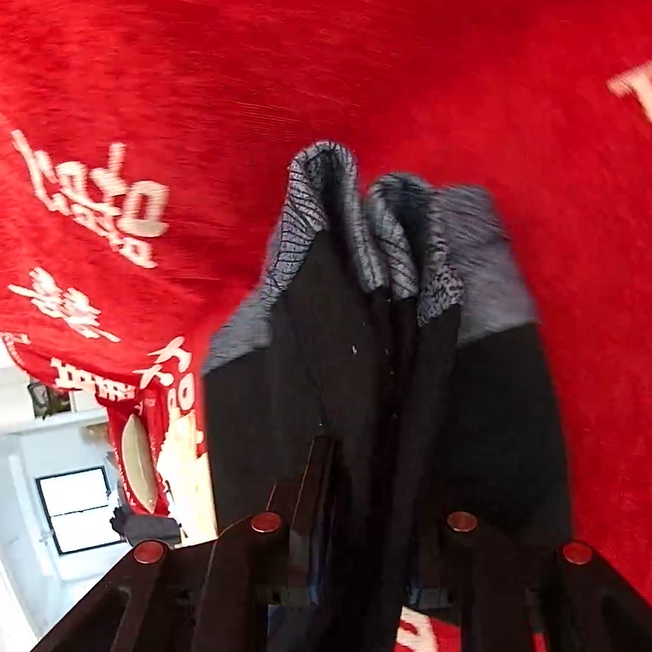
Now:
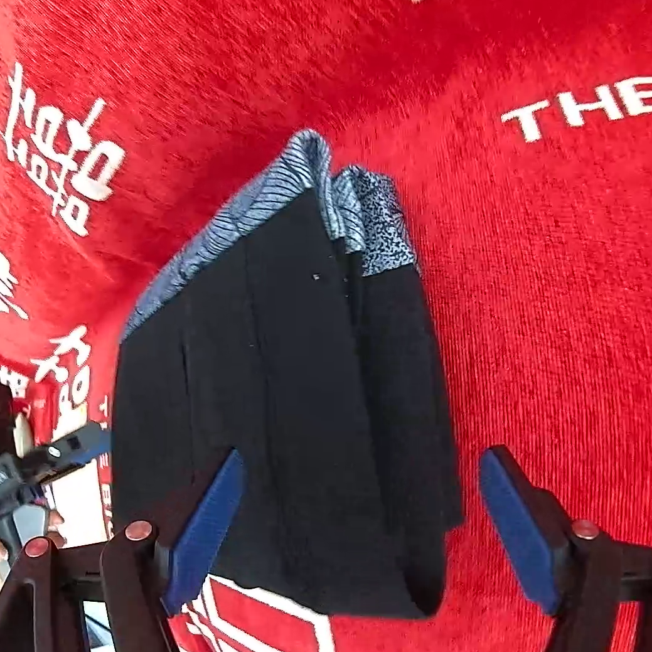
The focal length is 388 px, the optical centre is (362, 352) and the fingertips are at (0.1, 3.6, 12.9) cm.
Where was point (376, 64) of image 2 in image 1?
[433, 31]
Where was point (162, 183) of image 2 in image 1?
[218, 208]
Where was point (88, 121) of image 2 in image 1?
[113, 166]
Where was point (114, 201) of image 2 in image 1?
[172, 233]
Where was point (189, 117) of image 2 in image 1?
[222, 140]
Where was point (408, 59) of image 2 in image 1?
[473, 19]
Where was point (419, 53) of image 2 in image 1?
[484, 9]
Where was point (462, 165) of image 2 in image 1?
[570, 155]
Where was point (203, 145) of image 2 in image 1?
[249, 163]
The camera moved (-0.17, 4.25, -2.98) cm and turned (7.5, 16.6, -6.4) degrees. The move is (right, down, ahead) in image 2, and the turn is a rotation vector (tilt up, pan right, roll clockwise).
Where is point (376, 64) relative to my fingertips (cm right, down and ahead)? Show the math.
Match in image 1: (433, 31)
Lens distortion: too large to triangulate
Depth ≈ 15.3 cm
Right of the camera ≈ 0.7 cm
Down from the camera ≈ -14.2 cm
From the fingertips = (right, down, depth) - fingertips = (0.7, -14.2, 15.3) - (0.1, 3.6, 12.9) = (0.6, -17.8, 2.4) cm
Would closing now pinch that exact spot? no
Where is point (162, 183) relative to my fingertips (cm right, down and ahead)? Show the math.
Match in image 1: (218, 208)
Lens distortion: too large to triangulate
Depth ≈ 22.8 cm
Right of the camera ≈ -14.1 cm
Down from the camera ≈ -11.9 cm
From the fingertips = (right, down, depth) - fingertips = (-14.1, -11.9, 22.8) - (0.1, 3.6, 12.9) = (-14.2, -15.5, 9.9) cm
Would closing now pinch that exact spot? no
